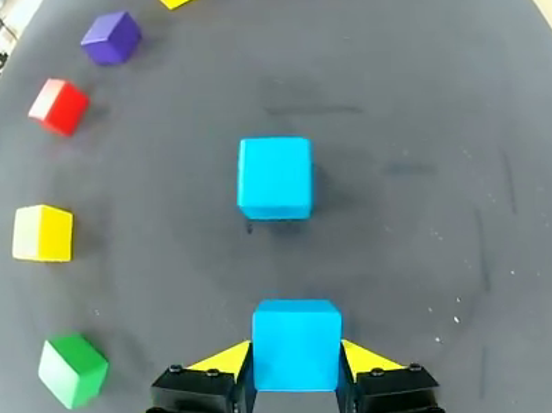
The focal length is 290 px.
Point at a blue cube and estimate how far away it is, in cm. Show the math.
Pixel: (295, 332)
Endpoints: (252, 346), (339, 346)
Apparent size = 339 − 252 = 87 px
Physical size ≈ 2.9 cm
Distance from the camera = focal length × physical size ÷ apparent size = 290 × 2.9 ÷ 87 = 9.7 cm
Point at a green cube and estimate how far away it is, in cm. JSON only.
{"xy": [72, 369], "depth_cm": 10.2}
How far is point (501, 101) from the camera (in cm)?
16.0
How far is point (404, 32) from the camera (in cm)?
16.3
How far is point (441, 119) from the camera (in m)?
0.155
